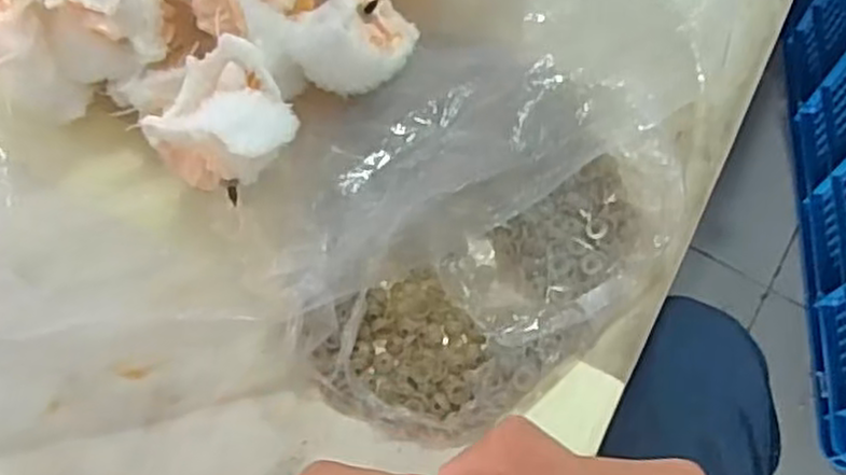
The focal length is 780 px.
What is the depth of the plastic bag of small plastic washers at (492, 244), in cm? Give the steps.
Opposite edges: (451, 49), (451, 439)
Real span: about 16.1 cm
Apparent span = 439 - 49 = 390 px
Distance from the camera = focal length * real span / apparent span = 780 * 16.1 / 390 = 32.2 cm
